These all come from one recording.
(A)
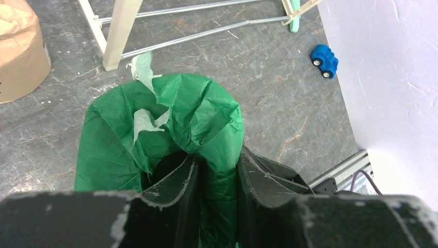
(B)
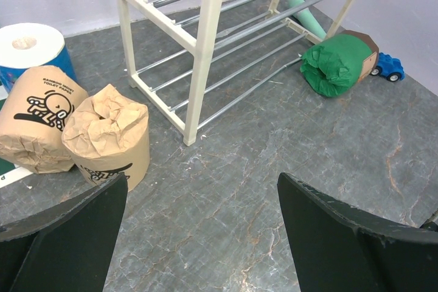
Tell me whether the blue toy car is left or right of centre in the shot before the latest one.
right
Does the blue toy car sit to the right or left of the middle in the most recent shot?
right
